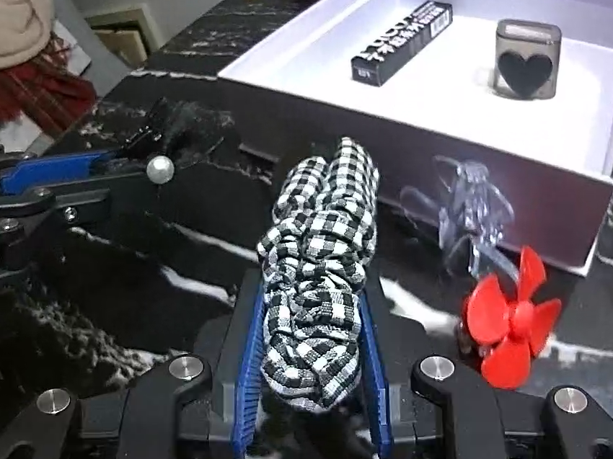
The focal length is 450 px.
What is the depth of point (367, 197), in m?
0.136
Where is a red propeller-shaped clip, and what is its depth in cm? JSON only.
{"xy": [514, 331], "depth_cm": 14.1}
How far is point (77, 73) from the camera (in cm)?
87.7
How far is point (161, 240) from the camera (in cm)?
25.0
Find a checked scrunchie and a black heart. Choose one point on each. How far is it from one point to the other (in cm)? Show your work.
Checked scrunchie: pixel (318, 246), depth ≈ 11.6 cm
Black heart: pixel (522, 74), depth ≈ 25.5 cm
Difference across the image ≈ 15.3 cm
Depth difference = 25.5 − 11.6 = 13.9 cm
Straight-line distance = √(difference across the image² + depth difference²) = √(15.3² + 13.9²) = 20.7 cm
